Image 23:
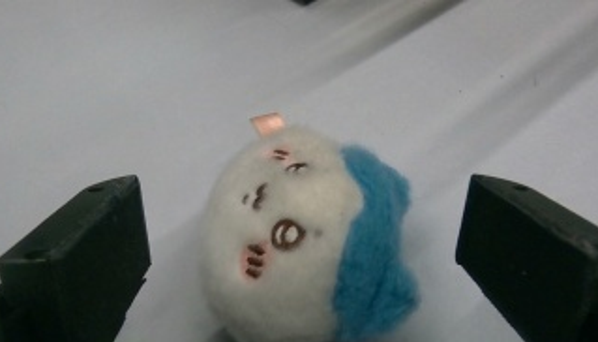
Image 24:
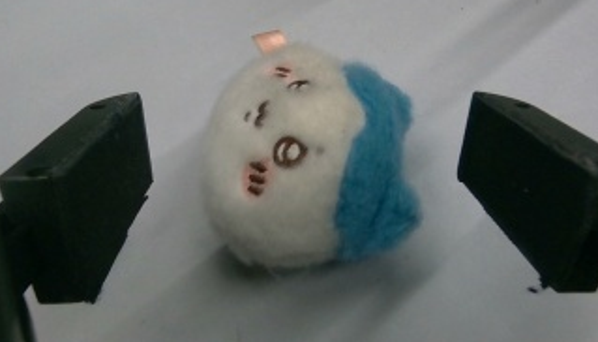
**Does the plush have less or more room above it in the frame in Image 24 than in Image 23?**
less

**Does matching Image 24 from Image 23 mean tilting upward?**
no

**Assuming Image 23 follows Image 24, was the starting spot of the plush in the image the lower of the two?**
no

